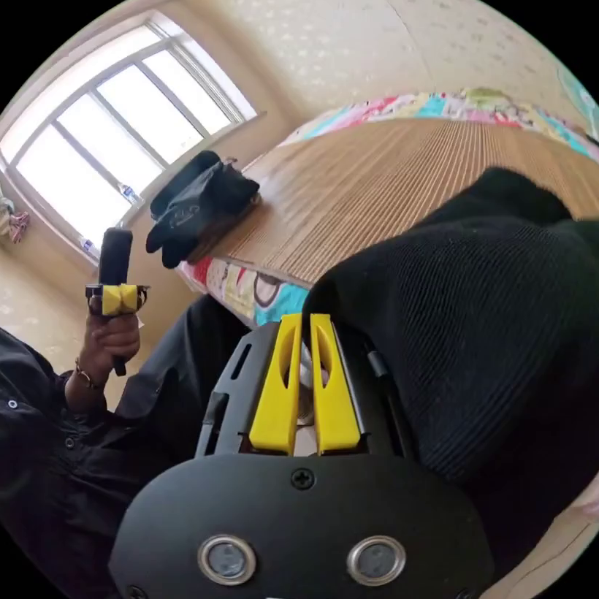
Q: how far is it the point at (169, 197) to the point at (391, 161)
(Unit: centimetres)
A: around 77.9 centimetres
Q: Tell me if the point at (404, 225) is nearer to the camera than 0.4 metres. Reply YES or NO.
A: YES
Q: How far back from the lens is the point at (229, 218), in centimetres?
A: around 58.5 centimetres
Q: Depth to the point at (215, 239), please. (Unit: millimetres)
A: around 604 millimetres
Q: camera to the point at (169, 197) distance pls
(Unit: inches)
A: around 26.4 inches
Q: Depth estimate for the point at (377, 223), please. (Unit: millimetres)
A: around 301 millimetres
